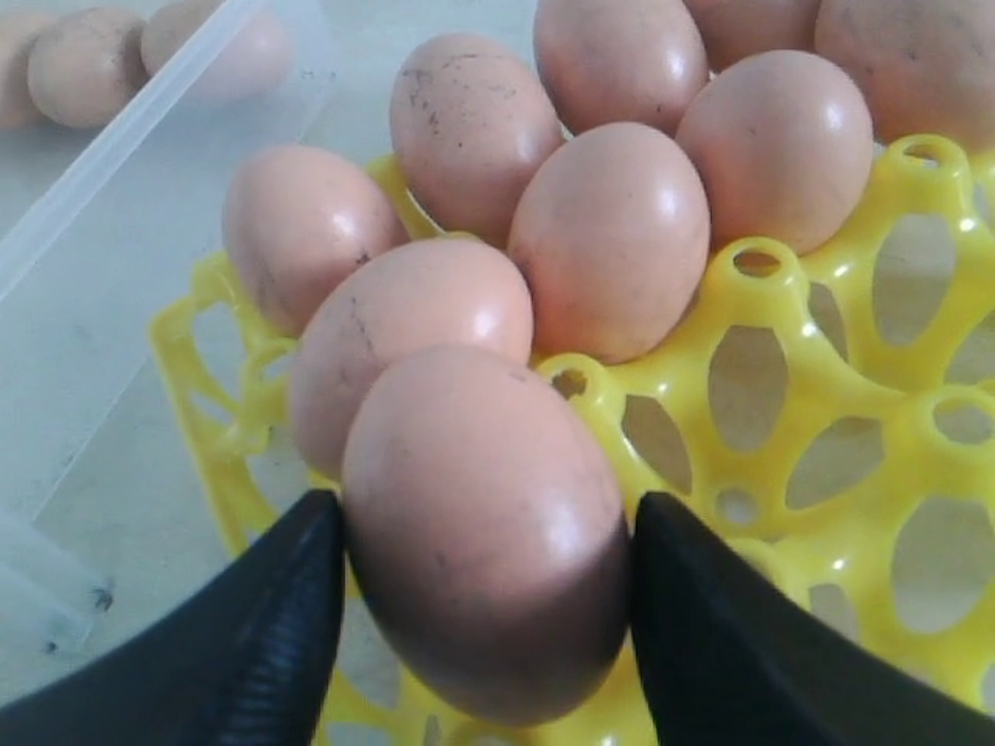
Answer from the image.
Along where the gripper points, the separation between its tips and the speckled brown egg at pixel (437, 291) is 0.033 meters.
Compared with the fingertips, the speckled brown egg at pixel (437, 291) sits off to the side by 0.010 meters to the left.
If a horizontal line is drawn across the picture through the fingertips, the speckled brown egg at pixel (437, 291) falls above it.
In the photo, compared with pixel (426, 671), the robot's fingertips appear higher.
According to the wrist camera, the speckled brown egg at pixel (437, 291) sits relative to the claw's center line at 0.031 meters up.
